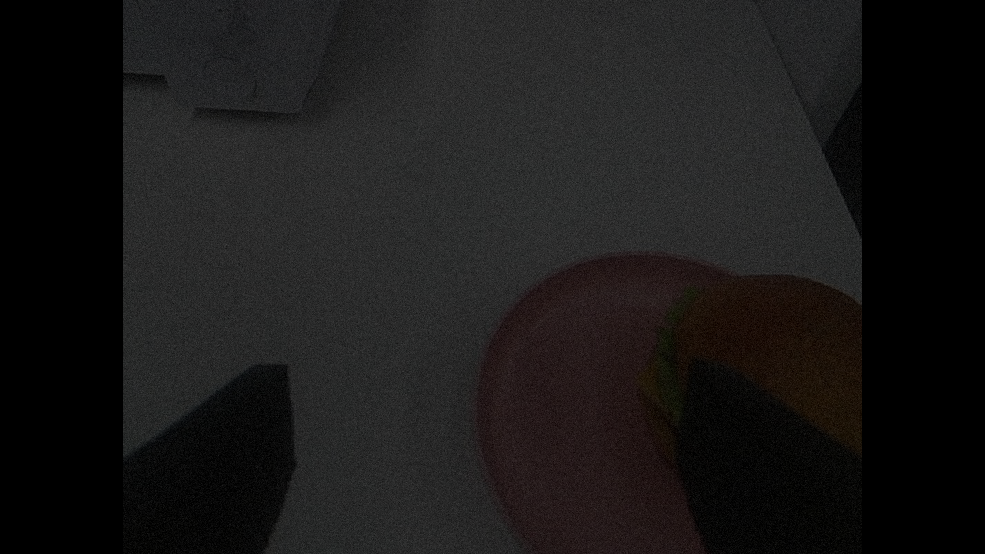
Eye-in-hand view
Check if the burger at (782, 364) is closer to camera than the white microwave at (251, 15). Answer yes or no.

yes

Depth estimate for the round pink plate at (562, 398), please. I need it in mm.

Roughly 382 mm from the viewpoint.

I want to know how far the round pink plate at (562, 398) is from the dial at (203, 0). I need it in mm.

Best guess: 321 mm.

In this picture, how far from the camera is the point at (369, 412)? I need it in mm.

Estimated at 379 mm.

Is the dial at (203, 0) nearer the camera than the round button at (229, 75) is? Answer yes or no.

yes

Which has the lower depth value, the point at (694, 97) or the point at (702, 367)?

That's the point at (702, 367).

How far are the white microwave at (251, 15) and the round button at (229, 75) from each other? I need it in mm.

Estimated: 55 mm.

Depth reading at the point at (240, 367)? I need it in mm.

392 mm.

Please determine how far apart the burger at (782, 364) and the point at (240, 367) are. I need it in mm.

Around 281 mm, point to point.

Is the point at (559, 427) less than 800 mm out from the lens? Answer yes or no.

yes

